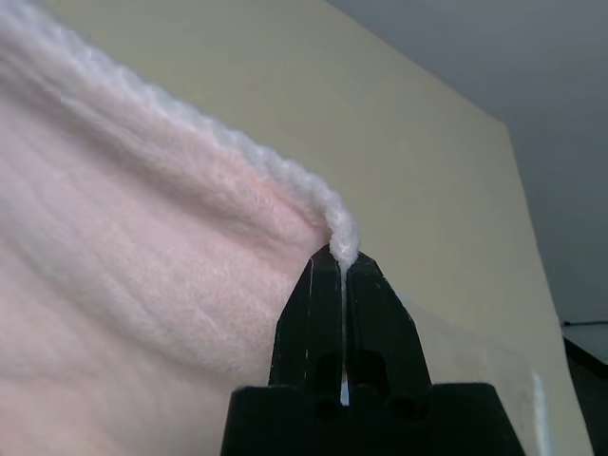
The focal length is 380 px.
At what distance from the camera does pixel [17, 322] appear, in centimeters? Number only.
18.4
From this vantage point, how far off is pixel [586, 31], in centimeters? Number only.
93.0
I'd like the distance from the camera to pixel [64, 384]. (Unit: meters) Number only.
0.177
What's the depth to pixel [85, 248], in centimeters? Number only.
19.4
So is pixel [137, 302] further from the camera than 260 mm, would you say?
No.
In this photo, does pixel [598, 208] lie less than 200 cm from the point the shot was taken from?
Yes.
